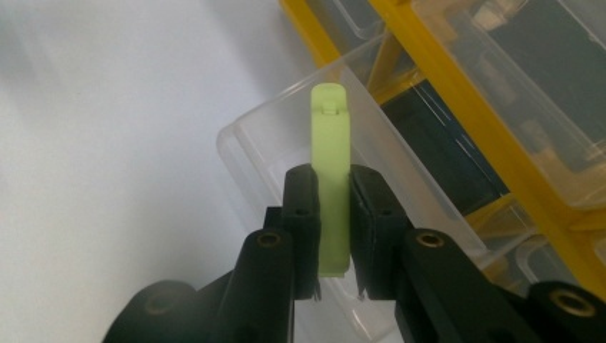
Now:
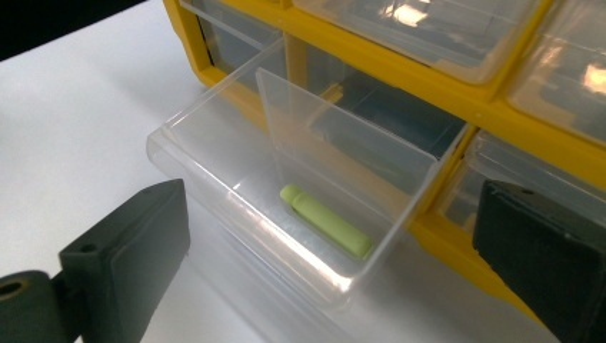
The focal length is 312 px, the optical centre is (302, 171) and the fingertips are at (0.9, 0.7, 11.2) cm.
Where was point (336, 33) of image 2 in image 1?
[442, 64]
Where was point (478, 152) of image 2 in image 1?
[532, 257]
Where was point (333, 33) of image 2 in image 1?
[439, 62]
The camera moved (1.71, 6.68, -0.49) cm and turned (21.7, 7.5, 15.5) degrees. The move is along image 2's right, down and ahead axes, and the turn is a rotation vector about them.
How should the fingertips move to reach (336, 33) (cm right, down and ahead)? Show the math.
In image 1: (442, 64)
Lens distortion: small
With the camera's turn undone = (442, 64) rotated by (-21.7, -7.5, -15.5) degrees = (373, 162)
Shift in y = 162 - 33 = 129 px
Pixels from centre = 162 - 171 = -9 px
Depth = (focal length * move down - pixels from centre * move ahead) / shift = (312 * 6.68 - (-9) * (-0.49)) / 129 = (2084.16 - 4.41) / 129 = 2079.75 / 129 = 16.1 cm
Right of the camera = (x - centre x) * depth / focal length = (336 - 302) * 16.1 / 312 = 1.8 cm
Down from the camera = (y - centre y) * depth / focal length = (33 - 171) * 16.1 / 312 = -7.1 cm
From the fingertips = (right, down, depth) - fingertips = (1.8, -7.1, 16.1) - (0.9, 0.7, 11.2) = (0.9, -7.8, 4.9) cm
Would closing now pinch that exact spot? no
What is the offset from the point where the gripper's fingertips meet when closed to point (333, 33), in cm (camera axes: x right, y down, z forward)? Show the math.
In image 1: (439, 62)
Lens distortion: small
With the camera's turn undone = (439, 62) rotated by (-21.7, -7.5, -15.5) degrees = (370, 161)
Shift in y = 161 - 33 = 128 px
Pixels from centre = 161 - 171 = -10 px
Depth = (focal length * move down - pixels from centre * move ahead) / shift = (312 * 6.68 - (-10) * (-0.49)) / 128 = (2084.16 - 4.9) / 128 = 2079.26 / 128 = 16.2 cm
Right of the camera = (x - centre x) * depth / focal length = (333 - 302) * 16.2 / 312 = 1.6 cm
Down from the camera = (y - centre y) * depth / focal length = (33 - 171) * 16.2 / 312 = -7.2 cm
From the fingertips = (right, down, depth) - fingertips = (1.6, -7.2, 16.2) - (0.9, 0.7, 11.2) = (0.7, -7.9, 5.0) cm
Would closing now pinch that exact spot? no
